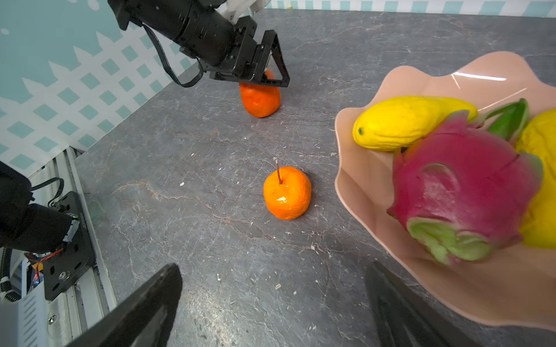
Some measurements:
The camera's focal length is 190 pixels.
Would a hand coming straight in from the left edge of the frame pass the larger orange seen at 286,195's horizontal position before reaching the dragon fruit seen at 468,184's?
Yes.
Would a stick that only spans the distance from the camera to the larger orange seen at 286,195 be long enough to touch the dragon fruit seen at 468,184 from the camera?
Yes.
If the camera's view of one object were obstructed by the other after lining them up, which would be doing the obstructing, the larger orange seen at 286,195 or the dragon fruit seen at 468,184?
The dragon fruit.
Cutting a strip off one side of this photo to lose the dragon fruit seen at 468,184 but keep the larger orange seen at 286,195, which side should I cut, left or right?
Right.
